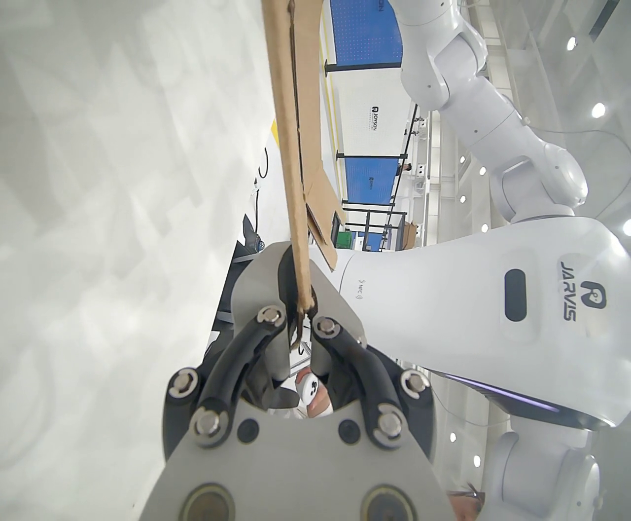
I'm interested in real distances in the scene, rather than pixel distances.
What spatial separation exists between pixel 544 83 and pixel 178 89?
5737mm

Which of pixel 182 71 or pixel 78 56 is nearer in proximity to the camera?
pixel 78 56

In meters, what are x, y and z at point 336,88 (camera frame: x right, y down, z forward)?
(0.434, -2.189, 2.869)

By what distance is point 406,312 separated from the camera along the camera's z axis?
39.2cm

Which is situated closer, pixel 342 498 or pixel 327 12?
pixel 342 498

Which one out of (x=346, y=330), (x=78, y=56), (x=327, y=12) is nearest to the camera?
(x=346, y=330)

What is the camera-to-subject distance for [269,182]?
1.769 metres

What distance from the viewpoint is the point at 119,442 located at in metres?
0.200

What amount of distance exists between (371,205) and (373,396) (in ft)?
15.006

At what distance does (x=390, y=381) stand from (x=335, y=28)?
3.314 meters

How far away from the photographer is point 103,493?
18.2 centimetres

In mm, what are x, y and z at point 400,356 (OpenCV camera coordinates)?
(178, 166, 420)

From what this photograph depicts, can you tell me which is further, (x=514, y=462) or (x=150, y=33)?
(x=514, y=462)

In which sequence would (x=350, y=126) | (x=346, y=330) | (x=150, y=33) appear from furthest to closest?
(x=350, y=126), (x=150, y=33), (x=346, y=330)

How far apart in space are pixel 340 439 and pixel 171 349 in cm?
26.4

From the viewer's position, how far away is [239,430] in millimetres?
57

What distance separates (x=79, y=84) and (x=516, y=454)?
621 mm

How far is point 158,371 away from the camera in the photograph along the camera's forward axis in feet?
0.805

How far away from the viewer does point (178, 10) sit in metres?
0.208

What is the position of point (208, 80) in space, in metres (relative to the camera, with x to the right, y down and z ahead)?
(-0.110, -0.218, 0.269)

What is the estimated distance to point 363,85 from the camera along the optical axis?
274.8cm

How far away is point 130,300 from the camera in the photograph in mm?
207

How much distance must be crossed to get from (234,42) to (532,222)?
0.498 metres
